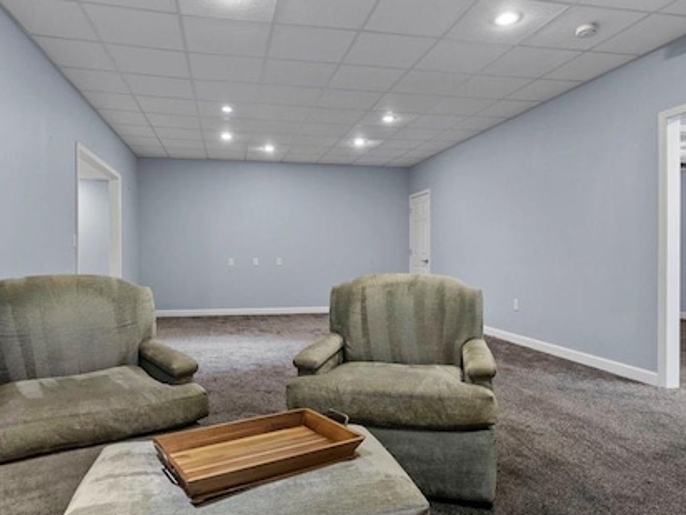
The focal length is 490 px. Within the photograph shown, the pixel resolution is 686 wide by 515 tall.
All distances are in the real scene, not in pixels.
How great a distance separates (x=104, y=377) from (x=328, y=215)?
650 cm

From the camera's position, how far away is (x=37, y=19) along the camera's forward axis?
123 inches

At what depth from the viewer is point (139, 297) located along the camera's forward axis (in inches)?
101

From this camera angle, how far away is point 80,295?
7.87ft

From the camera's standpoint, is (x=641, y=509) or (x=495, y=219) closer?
(x=641, y=509)

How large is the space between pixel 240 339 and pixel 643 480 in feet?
14.5

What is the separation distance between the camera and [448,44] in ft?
11.8

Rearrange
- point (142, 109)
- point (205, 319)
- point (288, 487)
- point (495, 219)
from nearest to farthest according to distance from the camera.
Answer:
point (288, 487) < point (142, 109) < point (495, 219) < point (205, 319)

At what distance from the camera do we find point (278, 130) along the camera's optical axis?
6.05 m

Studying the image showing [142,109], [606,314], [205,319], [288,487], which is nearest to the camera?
[288,487]

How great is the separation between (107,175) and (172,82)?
230 cm

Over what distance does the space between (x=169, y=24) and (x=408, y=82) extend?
2138 millimetres

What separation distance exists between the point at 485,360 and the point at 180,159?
685 centimetres

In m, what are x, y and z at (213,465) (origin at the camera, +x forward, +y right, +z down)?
(1.33, -0.35, 0.56)

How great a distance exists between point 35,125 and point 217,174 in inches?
175

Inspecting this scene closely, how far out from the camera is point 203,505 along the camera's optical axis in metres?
1.15

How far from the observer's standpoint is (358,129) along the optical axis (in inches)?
238

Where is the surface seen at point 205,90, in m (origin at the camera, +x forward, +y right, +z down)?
(4.53, -1.30, -1.57)

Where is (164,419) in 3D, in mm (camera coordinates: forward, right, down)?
(1882, -688, 617)

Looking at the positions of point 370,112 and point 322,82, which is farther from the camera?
point 370,112

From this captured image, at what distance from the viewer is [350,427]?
65.3 inches

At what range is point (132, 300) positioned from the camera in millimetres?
2538

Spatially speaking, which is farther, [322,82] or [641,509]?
[322,82]
